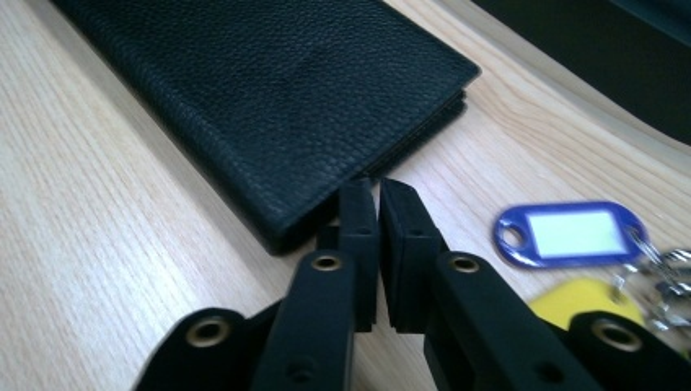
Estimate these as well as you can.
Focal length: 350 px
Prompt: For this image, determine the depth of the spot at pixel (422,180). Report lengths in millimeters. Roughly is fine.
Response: 121 millimeters

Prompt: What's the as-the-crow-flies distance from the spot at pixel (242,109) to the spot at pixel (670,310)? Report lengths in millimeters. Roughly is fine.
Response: 140 millimeters

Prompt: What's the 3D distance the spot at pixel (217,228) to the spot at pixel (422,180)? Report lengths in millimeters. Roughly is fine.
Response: 70 millimeters

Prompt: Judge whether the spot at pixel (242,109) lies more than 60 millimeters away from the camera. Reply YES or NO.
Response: YES

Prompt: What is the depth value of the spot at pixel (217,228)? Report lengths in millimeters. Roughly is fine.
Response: 112 millimeters

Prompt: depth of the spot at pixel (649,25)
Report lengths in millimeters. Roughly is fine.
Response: 118 millimeters

